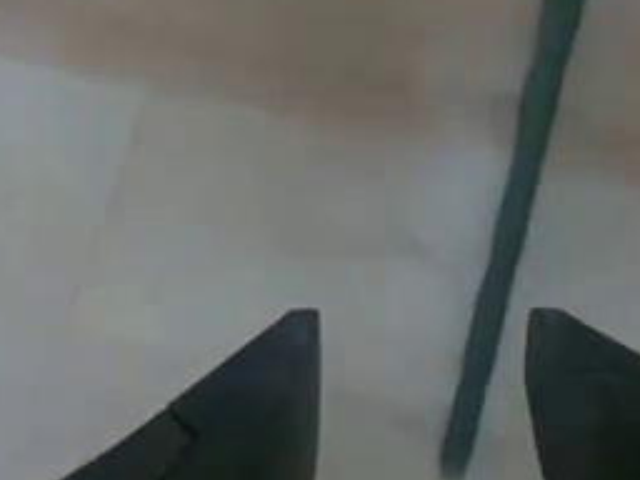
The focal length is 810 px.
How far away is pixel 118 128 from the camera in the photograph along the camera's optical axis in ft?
0.47

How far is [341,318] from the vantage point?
13.2 centimetres

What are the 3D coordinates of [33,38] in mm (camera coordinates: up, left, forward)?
(37, 53, 150)

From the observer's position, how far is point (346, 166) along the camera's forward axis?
13.7 cm

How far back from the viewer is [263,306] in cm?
13.4

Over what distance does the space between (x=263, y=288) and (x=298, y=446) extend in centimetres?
5.2

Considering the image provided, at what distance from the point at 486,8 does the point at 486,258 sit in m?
0.04

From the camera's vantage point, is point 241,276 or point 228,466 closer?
point 228,466

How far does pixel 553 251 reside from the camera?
0.422 ft

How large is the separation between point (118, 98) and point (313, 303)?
0.168 ft

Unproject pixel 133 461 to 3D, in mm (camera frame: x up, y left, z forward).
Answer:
(-17, 15, 66)

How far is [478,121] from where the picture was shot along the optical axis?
0.442 ft

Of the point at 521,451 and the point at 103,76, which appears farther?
the point at 103,76

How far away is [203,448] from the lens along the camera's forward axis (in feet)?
0.22

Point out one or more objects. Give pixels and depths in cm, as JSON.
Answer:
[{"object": "thin green stem", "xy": [531, 173], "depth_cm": 13.2}]

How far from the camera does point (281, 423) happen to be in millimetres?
75

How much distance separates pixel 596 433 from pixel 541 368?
1.7cm
